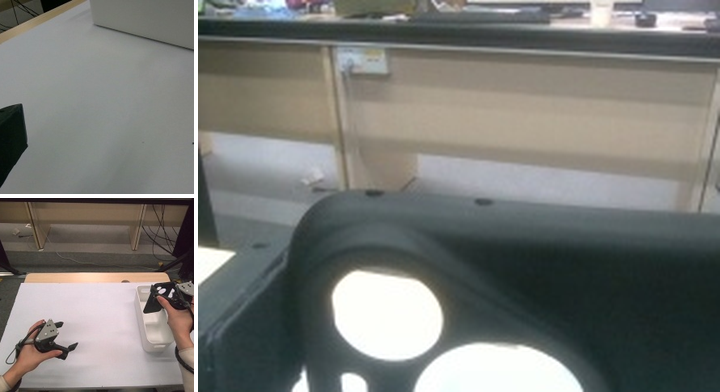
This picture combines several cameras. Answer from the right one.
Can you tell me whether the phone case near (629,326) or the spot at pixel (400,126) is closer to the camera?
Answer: the phone case near (629,326)
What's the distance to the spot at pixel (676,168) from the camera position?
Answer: 155.9 cm
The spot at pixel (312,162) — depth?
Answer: 252.0 cm
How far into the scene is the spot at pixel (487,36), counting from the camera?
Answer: 121.3 cm
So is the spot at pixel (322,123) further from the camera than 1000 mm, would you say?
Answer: yep
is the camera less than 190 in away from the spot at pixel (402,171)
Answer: yep
